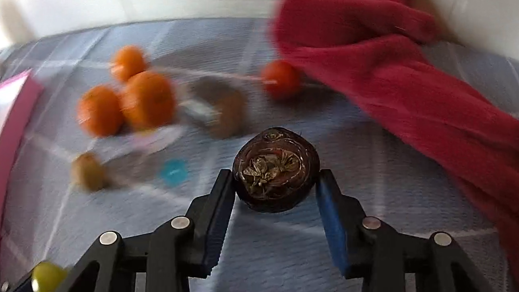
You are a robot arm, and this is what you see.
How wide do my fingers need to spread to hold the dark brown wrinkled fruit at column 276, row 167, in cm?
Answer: About 3.7 centimeters across.
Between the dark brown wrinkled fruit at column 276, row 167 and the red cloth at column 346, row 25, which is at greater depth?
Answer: It's the red cloth.
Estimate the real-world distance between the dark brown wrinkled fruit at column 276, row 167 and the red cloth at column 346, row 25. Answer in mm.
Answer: Approximately 96 millimeters.
